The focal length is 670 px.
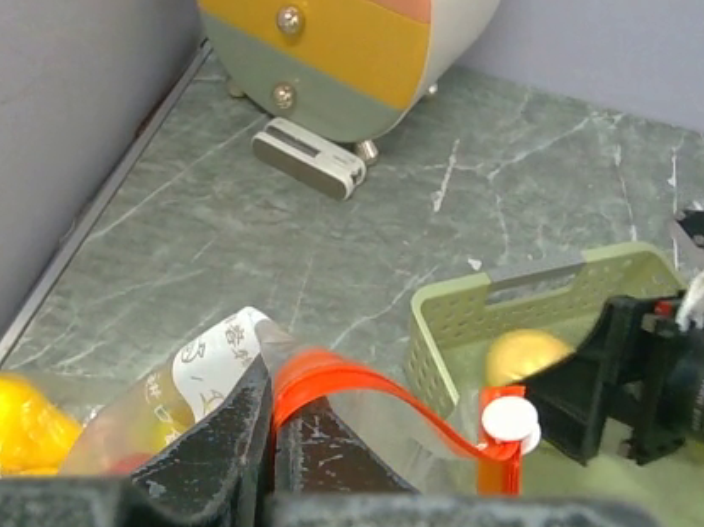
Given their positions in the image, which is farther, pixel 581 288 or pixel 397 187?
pixel 397 187

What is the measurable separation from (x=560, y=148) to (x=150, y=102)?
0.424 meters

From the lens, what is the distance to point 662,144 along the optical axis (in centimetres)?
72.4

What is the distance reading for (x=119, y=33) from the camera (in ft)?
1.879

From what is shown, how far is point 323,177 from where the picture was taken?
0.600 m

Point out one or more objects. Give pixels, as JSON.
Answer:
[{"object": "zip-top bag", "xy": [138, 412]}, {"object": "white slider", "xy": [511, 421]}]

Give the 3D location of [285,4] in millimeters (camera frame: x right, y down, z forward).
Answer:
(-54, -210, 542)

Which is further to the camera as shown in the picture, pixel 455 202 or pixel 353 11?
pixel 455 202

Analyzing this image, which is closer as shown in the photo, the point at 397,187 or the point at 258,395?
the point at 258,395

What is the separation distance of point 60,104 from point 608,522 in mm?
554

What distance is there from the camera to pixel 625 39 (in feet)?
2.264

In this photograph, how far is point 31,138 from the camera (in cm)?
48.7

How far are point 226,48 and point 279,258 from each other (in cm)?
20.7

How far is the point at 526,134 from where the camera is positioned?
0.703m

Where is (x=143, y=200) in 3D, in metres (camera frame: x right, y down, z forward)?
(-0.185, -0.056, 0.583)

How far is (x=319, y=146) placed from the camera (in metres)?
0.612

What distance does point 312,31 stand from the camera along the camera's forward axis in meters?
0.545

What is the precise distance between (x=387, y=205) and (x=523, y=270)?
0.561 feet
